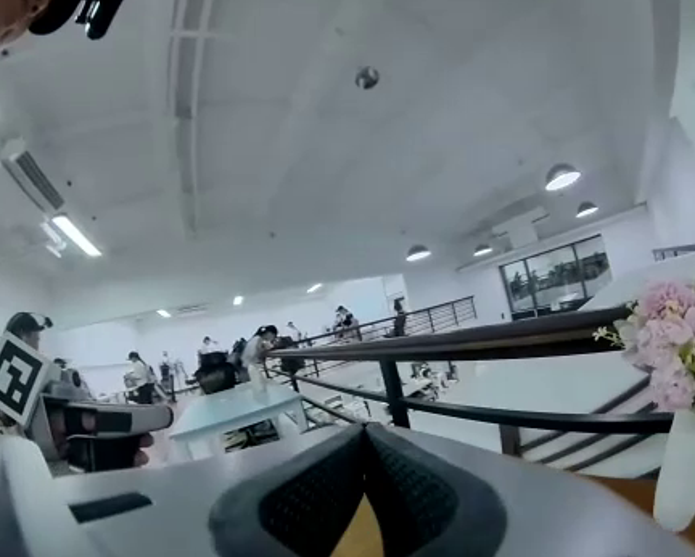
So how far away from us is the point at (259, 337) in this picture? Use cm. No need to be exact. 296 centimeters
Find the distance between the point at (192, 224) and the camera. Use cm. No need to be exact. 369 centimeters
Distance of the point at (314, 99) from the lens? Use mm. 2353 millimeters
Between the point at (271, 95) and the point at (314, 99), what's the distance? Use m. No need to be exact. 0.46 meters
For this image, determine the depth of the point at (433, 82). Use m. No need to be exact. 2.26 meters
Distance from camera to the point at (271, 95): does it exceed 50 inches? yes
